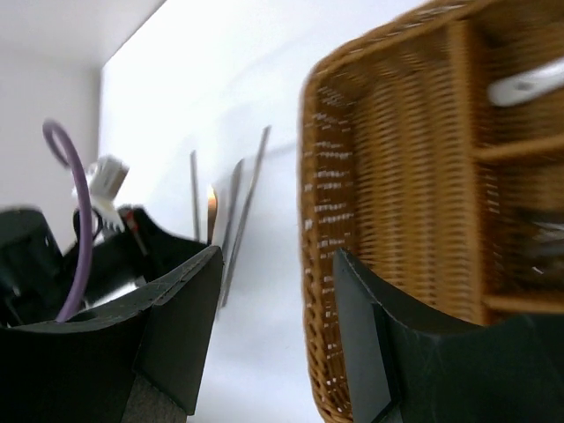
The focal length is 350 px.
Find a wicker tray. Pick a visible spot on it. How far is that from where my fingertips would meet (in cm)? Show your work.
Where the fingertips would meet: pixel (275, 253), depth ≈ 14.9 cm
Wicker tray: pixel (419, 172), depth ≈ 27.4 cm
Ahead = object depth - fingertip depth = 27.4 - 14.9 = 12.5 cm
Right of the fingertips ≈ 10.9 cm
Down from the fingertips ≈ -4.8 cm
Total distance = sqrt(ahead^2 + right^2 + down^2) = sqrt(12.5^2 + 10.9^2 + (-4.8)^2) = 17.3 cm
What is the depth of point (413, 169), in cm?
27.6
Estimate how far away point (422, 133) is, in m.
0.273
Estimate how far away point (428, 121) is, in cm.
27.0
